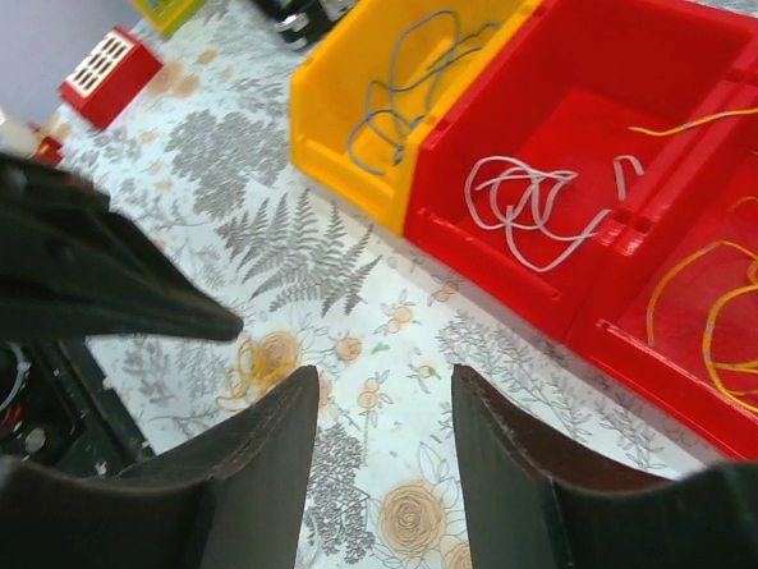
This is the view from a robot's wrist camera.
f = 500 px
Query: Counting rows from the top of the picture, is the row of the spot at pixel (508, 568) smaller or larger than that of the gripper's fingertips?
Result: larger
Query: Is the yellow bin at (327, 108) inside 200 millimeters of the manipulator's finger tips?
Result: no
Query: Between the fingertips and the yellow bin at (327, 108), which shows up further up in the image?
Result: the yellow bin at (327, 108)
